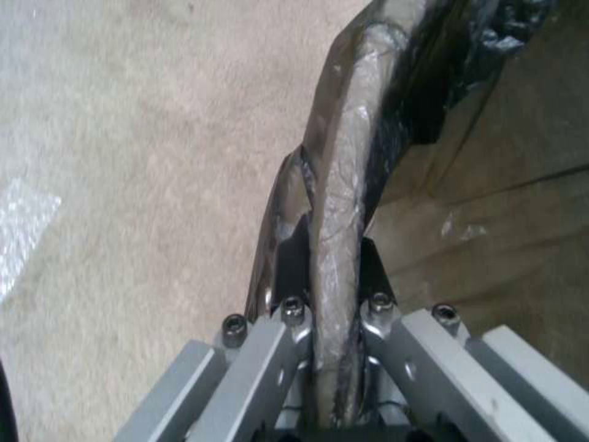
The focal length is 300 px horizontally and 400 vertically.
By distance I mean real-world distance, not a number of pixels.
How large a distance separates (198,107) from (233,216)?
103 millimetres

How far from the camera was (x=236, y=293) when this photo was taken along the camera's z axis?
312 mm

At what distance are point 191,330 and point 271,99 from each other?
21.8 centimetres

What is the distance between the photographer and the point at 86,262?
28.1 centimetres

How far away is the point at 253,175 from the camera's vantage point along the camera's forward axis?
1.123 ft

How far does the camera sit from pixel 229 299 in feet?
1.013

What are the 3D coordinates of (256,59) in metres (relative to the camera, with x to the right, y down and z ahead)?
(-0.046, -0.154, 0.374)

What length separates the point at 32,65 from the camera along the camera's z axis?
0.306 metres

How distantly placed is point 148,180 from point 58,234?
0.285 feet

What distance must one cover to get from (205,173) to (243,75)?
106 millimetres

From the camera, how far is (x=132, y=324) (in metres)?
0.280

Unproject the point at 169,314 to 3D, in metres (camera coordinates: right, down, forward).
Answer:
(-0.120, 0.065, 0.290)

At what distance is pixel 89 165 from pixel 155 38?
134 millimetres

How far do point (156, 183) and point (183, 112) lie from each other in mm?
69

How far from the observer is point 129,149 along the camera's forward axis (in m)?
0.311

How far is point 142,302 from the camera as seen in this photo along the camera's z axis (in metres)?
0.286

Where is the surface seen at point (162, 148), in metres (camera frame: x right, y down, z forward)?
(-0.139, -0.061, 0.320)

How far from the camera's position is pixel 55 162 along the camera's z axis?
29.3 cm
